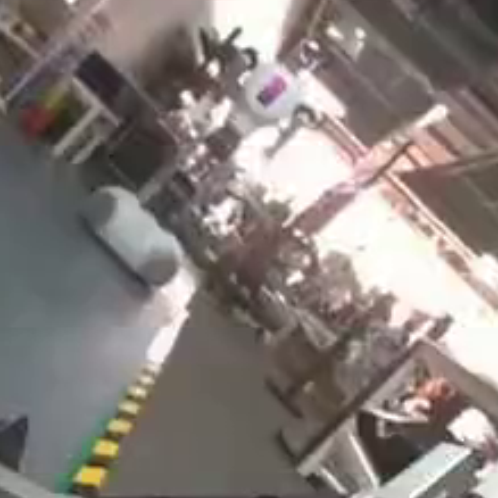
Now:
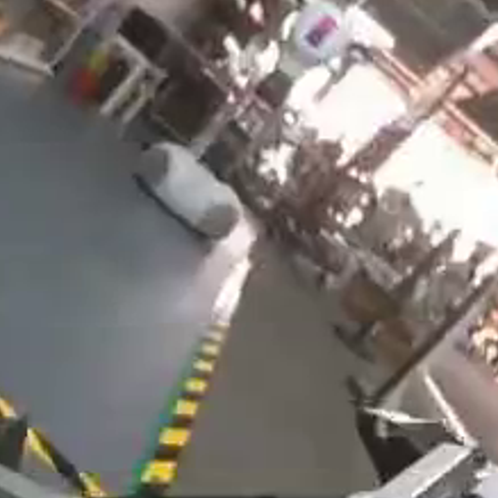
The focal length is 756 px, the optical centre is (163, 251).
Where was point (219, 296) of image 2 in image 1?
[153, 342]
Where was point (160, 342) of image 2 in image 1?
[87, 381]
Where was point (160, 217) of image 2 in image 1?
[101, 259]
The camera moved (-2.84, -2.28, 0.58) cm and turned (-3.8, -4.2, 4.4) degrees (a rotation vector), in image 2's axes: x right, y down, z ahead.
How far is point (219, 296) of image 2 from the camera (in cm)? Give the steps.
Match in image 1: (153, 342)
Lens distortion: small
Corrected for the turn = (153, 342) rotated by (3.8, 4.2, -4.4) degrees = (213, 290)
Disparity in x = 213 - 219 = -6 px, too small to triangulate
Estimated depth ≈ 325.3 cm
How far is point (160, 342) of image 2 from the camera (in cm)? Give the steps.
Match in image 1: (87, 381)
Lens distortion: small
Corrected for the turn = (87, 381) rotated by (3.8, 4.2, -4.4) degrees = (151, 333)
Disparity in x = 151 - 160 = -9 px, too small to triangulate
Estimated depth ≈ 211.0 cm
